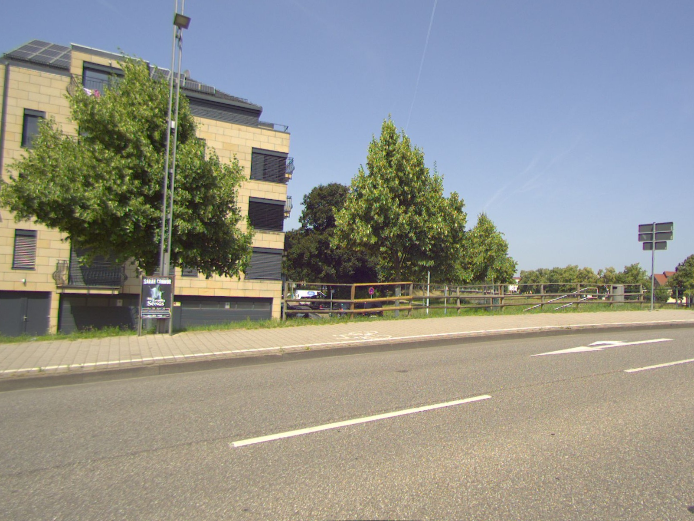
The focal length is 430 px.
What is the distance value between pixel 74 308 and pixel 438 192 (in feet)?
59.0

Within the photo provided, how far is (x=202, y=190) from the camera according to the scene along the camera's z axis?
38.4 feet

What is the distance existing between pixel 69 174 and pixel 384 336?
8869mm

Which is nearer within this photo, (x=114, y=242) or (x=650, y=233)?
(x=114, y=242)

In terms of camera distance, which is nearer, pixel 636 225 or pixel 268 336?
pixel 268 336

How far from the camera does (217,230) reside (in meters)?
12.6

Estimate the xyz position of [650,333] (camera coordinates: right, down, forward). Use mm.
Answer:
(7552, 1746, 10124)

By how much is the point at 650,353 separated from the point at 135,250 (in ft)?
42.1

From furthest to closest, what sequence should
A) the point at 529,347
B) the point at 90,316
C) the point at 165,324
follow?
1. the point at 90,316
2. the point at 165,324
3. the point at 529,347

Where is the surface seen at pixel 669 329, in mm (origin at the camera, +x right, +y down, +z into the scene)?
(8634, 1781, 10865)

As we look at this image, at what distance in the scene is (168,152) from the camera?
11.8 metres

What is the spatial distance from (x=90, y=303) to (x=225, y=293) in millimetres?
6180

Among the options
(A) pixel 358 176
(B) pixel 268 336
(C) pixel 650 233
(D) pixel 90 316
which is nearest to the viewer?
(B) pixel 268 336

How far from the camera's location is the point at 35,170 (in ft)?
36.9

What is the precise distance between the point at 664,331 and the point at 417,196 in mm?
8160

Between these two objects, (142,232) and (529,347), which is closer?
(529,347)

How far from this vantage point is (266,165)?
2469 centimetres

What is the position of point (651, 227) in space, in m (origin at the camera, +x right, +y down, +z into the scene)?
(13.01, -1.37, 17.41)

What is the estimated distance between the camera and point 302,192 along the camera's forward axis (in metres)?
49.4

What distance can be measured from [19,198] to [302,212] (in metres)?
38.8

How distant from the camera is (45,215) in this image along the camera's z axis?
10583 millimetres

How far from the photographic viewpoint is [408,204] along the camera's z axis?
1418 centimetres

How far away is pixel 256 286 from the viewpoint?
79.4 ft
